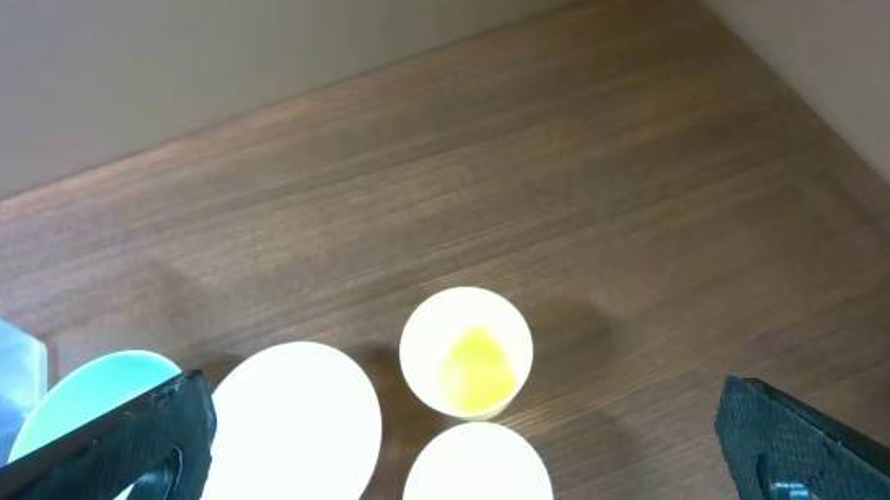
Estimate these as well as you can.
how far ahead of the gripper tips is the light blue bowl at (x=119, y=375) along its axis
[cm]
20.8
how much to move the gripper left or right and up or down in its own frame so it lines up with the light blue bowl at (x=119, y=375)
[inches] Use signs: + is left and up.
(9.9, -7.4)
